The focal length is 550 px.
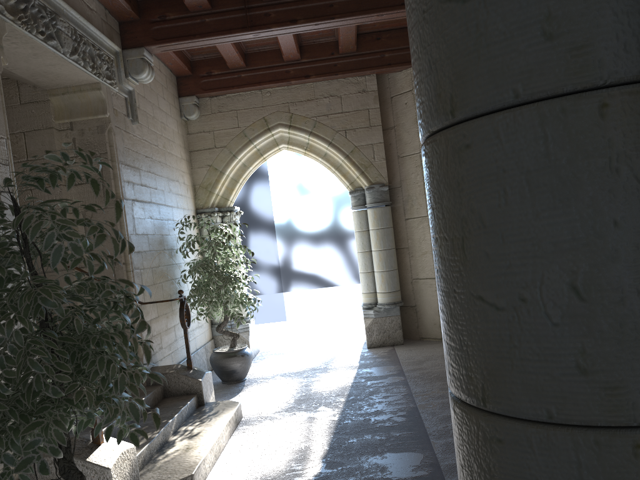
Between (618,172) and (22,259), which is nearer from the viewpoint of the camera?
(618,172)

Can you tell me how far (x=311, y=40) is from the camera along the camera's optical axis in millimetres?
5799

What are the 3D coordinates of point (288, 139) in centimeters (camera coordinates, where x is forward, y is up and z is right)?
(618, 141, -35)

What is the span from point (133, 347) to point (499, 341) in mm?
1750

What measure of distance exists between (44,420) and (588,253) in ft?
5.36

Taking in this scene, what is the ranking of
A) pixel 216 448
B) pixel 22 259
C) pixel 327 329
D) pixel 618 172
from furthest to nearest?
pixel 327 329 > pixel 216 448 > pixel 22 259 > pixel 618 172

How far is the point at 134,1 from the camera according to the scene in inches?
170

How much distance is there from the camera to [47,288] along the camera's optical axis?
1.56 metres

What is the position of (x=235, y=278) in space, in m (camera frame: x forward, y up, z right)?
(4.88, -0.11, -0.75)

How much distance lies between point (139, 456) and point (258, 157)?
395 cm

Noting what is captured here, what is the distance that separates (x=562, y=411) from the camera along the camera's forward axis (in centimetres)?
40

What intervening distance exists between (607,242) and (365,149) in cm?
576

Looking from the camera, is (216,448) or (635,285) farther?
(216,448)

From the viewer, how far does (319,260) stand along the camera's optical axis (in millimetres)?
7941

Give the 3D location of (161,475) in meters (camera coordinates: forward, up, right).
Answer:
(2.86, -1.08, -0.82)

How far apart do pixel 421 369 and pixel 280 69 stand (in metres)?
3.41

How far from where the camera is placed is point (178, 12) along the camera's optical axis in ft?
14.5

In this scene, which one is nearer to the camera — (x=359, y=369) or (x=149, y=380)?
(x=149, y=380)

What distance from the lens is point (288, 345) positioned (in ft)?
22.4

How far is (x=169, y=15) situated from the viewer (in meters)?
4.41

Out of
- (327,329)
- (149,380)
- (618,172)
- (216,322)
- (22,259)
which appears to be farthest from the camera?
(327,329)

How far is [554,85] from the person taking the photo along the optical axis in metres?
0.38

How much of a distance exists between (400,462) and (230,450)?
1100 mm
